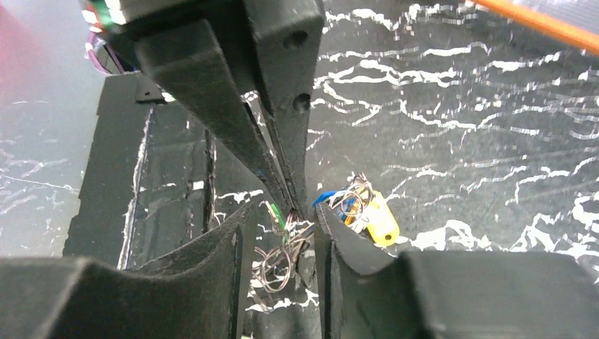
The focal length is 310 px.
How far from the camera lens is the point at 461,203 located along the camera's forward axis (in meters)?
0.269

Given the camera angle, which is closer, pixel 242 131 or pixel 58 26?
pixel 242 131

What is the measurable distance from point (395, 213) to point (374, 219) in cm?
2.8

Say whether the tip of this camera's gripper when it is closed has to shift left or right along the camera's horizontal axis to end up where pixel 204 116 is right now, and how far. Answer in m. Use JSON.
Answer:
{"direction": "left", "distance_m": 0.026}

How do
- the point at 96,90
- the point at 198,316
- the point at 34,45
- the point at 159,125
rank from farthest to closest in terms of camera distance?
the point at 34,45
the point at 96,90
the point at 159,125
the point at 198,316

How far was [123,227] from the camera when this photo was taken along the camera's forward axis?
0.874 feet

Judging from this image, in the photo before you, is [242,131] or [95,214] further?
[95,214]

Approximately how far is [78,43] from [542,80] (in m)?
0.584

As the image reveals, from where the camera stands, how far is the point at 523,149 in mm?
296

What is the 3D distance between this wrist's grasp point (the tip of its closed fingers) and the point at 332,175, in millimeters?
145

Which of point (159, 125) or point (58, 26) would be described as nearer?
point (159, 125)

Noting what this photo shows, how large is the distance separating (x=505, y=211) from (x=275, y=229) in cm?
20.0

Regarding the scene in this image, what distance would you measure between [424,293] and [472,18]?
0.488 m

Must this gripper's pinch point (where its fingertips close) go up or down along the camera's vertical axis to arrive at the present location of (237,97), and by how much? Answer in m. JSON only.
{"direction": "up", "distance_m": 0.044}

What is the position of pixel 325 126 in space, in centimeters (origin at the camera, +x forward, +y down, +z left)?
(31.9, -4.8, -2.7)

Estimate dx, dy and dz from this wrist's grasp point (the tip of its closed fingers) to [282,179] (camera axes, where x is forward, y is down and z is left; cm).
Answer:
(0.4, -1.4, 0.1)

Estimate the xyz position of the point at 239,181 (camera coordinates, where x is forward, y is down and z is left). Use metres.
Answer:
(0.289, 0.008, 0.057)

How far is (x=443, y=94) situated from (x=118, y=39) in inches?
13.14

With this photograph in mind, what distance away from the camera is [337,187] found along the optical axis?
0.281 metres

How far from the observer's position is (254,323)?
227mm

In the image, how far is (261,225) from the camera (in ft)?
0.866

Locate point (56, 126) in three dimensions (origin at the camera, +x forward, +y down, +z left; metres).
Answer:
(0.333, -0.051, 0.268)

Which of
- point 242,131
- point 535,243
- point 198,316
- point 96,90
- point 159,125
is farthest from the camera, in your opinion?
point 96,90

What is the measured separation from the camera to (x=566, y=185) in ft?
0.900

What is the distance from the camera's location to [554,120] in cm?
31.3

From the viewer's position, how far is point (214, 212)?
274 mm

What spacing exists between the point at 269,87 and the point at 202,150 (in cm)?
22.1
